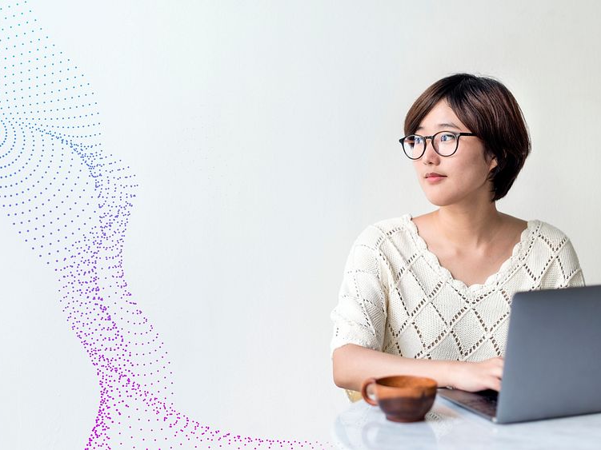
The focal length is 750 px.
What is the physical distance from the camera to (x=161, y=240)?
2.28 meters

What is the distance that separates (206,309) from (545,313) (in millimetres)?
1356

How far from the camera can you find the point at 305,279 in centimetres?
236

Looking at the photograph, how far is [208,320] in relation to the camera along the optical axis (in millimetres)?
2315

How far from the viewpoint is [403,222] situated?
6.30 ft

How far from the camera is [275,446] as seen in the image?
93.9 inches

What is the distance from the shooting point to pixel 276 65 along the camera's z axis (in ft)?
7.54

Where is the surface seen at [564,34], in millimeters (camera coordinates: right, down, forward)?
(859, -620, 2398)

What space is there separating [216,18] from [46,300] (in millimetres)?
968

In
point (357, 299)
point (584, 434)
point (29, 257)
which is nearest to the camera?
point (584, 434)

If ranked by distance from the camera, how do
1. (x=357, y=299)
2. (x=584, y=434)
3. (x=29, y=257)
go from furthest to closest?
(x=29, y=257) → (x=357, y=299) → (x=584, y=434)

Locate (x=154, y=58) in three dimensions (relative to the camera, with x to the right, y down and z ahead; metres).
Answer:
(-0.43, -0.49, 2.24)

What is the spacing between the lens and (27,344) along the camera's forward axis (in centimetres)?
221

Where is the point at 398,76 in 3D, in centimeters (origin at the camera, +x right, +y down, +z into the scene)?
(31, -47, 235)

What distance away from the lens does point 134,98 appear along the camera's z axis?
2235mm

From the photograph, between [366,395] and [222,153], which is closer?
[366,395]

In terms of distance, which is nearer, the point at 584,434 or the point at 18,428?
the point at 584,434

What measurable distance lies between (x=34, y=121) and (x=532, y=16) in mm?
1569

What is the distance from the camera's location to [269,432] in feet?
7.82

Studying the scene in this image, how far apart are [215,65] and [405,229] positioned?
80 cm

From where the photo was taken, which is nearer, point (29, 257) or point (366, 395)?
point (366, 395)

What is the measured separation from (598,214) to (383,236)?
960mm

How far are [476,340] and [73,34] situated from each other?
4.65 ft
